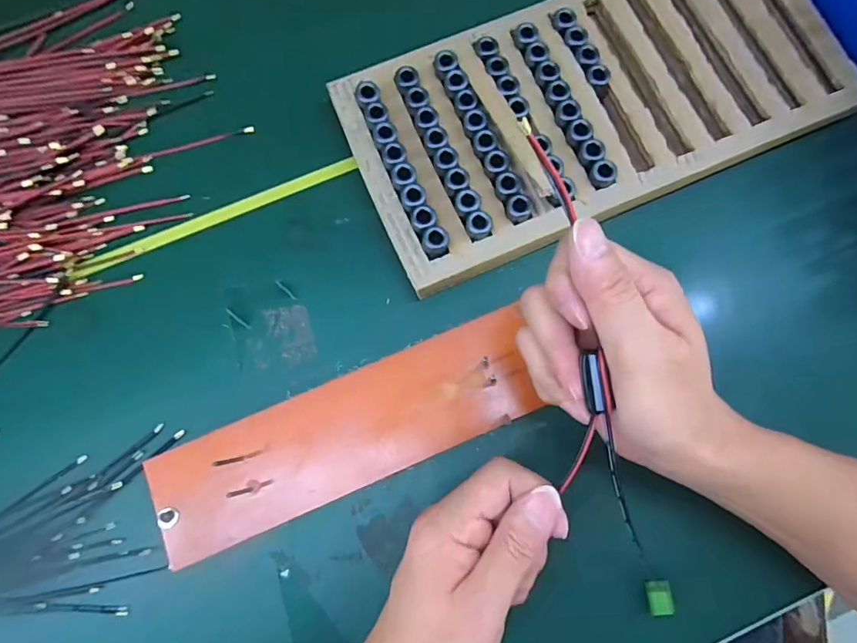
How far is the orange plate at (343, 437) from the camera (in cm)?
30.8
